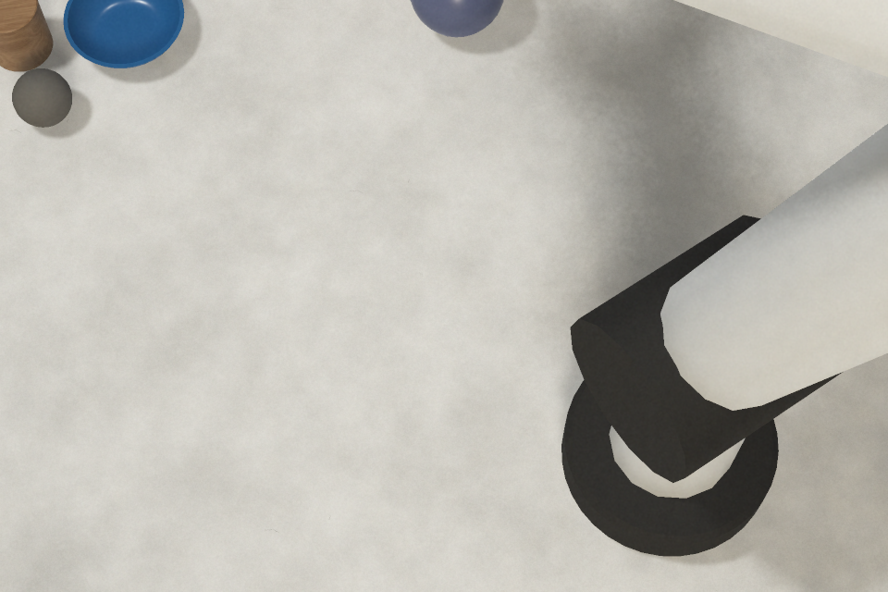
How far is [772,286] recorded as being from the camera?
0.64 meters

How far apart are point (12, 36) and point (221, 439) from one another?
1.028 ft

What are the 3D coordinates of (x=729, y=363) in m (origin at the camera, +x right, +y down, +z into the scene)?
(0.129, 0.031, 0.727)

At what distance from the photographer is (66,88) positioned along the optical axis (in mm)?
1081

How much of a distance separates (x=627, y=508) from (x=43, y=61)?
51.4 centimetres

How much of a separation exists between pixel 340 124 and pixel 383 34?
0.257ft

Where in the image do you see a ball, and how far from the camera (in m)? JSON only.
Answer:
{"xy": [42, 97], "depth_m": 1.068}

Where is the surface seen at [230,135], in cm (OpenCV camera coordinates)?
(-14.6, -11.0, 109.9)

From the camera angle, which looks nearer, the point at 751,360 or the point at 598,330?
the point at 751,360

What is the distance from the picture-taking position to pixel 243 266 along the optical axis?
3.472 feet

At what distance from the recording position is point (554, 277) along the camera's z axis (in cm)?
105.6

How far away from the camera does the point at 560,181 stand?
108.5 centimetres

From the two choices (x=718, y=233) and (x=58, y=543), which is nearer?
(x=718, y=233)

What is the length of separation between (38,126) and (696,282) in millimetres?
528

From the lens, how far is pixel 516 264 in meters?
1.06

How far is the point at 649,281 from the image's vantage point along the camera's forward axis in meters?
0.82

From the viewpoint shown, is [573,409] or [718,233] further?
[573,409]

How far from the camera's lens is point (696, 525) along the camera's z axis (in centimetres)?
95.1
